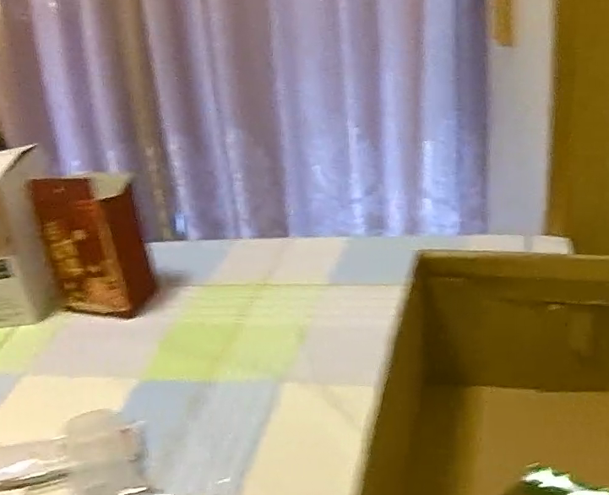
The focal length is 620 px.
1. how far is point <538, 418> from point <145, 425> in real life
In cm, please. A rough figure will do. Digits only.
33
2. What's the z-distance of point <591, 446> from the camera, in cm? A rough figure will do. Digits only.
43
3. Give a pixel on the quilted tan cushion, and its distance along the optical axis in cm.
can't see any quilted tan cushion
